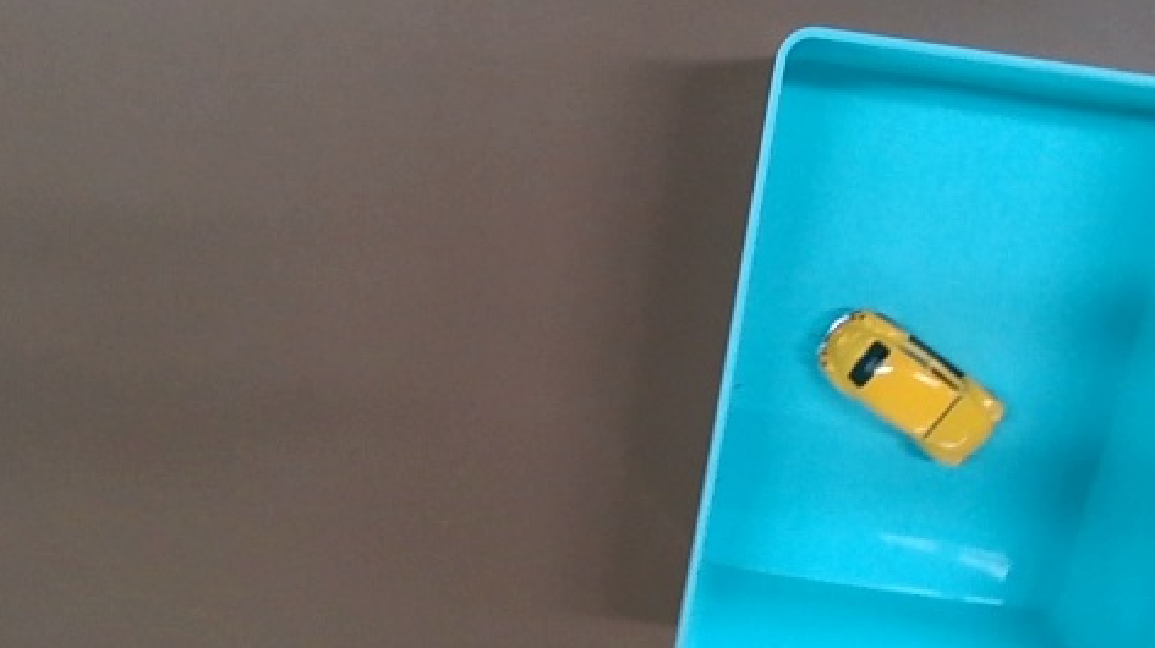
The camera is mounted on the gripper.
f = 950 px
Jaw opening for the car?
4.5 centimetres
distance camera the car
49.6 centimetres
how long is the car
10.3 centimetres
